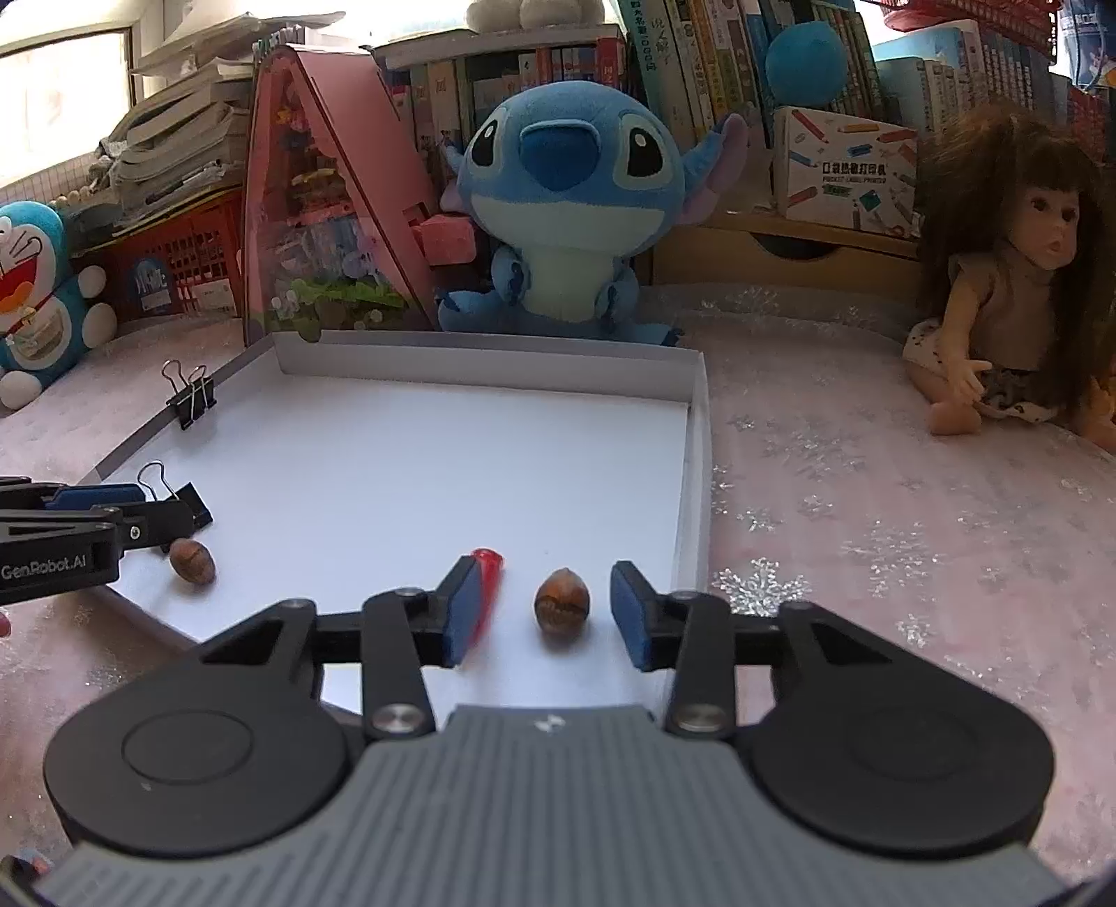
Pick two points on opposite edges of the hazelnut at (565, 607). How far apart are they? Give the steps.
Real size ≈ 1.9 cm
Edges: (534, 599), (588, 614)
Apparent size = √((588 - 534)² + (614 - 599)²) = 56 px
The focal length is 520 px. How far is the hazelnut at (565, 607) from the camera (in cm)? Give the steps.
Depth = focal length × real size / apparent size = 520 × 1.9 / 56 = 17.6 cm
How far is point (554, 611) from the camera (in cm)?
16.8
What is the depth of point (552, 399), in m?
0.297
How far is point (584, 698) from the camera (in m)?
0.151
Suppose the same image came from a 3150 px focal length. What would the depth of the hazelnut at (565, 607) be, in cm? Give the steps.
Depth = focal length × real size / apparent size = 3150 × 1.9 / 56 = 106.9 cm
